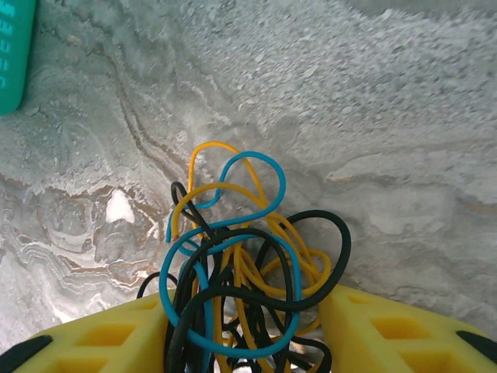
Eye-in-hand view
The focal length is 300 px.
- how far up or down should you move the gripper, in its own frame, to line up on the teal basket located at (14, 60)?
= Up: 63 millimeters
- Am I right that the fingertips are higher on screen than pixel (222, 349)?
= Yes
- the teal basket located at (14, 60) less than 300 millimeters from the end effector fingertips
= Yes
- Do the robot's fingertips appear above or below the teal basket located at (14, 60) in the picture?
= Below
